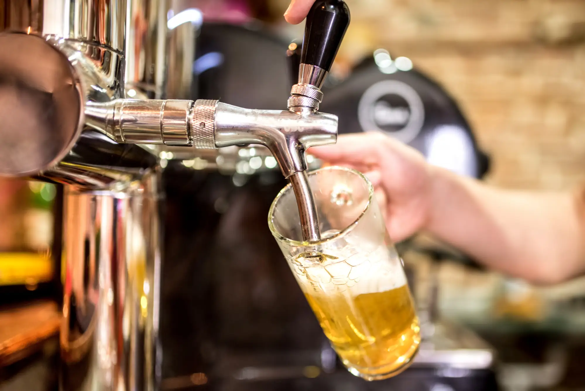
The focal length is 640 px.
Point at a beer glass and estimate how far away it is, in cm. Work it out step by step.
Location: (351, 274)
Endpoints: (310, 174), (391, 376)
Apparent size = √((391 - 310)² + (376 - 174)²) = 218 px
True size ≈ 15.0 cm
Depth = focal length · true size / apparent size = 640 · 15.0 / 218 = 44.0 cm
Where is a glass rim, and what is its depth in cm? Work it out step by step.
Location: (329, 238)
Endpoints: (271, 232), (372, 185)
Apparent size = √((372 - 271)² + (232 - 185)²) = 111 px
True size ≈ 7.1 cm
Depth = focal length · true size / apparent size = 640 · 7.1 / 111 = 40.9 cm
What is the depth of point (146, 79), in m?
0.430
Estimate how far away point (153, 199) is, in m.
0.462
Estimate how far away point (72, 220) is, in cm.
43.4
